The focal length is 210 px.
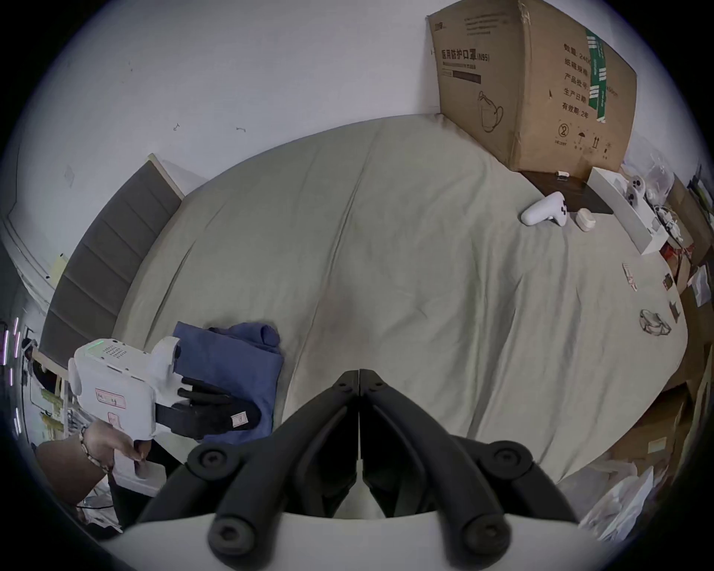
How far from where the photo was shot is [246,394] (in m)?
0.229

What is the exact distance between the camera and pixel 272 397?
23.3 cm

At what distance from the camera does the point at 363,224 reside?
0.365 meters

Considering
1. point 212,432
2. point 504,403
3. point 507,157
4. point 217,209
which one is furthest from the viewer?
point 217,209

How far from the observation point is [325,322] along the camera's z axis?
281mm

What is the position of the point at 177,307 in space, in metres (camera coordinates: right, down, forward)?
(-0.428, 0.053, 0.382)

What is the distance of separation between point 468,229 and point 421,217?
0.084 meters

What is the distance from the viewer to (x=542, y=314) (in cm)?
20.7

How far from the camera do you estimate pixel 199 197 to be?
79.1 cm

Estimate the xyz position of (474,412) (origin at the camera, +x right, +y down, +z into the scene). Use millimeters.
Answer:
(127, 136, 179)

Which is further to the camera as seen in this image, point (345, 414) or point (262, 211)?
point (262, 211)

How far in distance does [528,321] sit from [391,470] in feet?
0.836

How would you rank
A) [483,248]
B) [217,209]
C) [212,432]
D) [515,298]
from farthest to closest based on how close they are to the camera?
[217,209]
[483,248]
[515,298]
[212,432]

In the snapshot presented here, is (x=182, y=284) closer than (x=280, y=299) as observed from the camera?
No

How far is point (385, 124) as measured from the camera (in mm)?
680

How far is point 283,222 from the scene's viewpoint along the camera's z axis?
0.431 metres

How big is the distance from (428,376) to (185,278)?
0.583 m

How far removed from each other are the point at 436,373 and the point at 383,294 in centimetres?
12.4

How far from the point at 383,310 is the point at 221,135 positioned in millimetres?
1162

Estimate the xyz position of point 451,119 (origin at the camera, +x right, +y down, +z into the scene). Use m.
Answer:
(0.384, -0.678, 0.628)

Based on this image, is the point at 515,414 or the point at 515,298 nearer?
the point at 515,414

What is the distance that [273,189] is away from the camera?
0.538m

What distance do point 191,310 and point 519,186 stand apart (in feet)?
2.514
